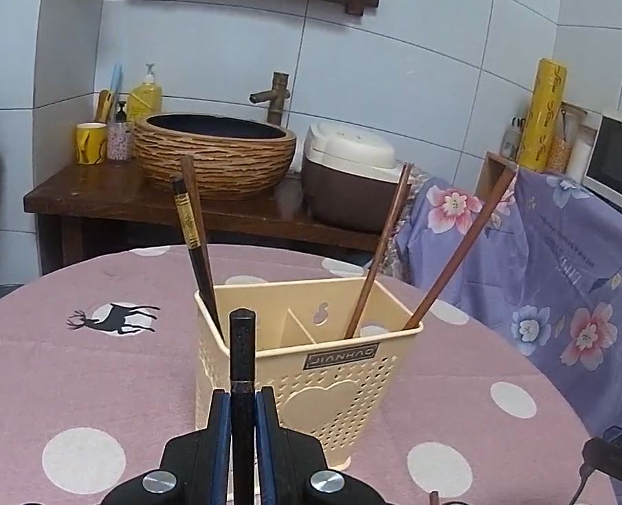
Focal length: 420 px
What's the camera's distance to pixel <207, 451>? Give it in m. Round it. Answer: 0.08 m
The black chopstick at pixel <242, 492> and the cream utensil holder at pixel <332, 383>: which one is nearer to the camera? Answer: the black chopstick
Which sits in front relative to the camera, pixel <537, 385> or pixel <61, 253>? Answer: pixel <537, 385>
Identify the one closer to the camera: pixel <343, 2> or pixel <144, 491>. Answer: pixel <144, 491>
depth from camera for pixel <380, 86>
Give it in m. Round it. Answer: 1.22 m
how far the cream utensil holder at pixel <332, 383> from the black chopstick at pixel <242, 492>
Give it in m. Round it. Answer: 0.16 m
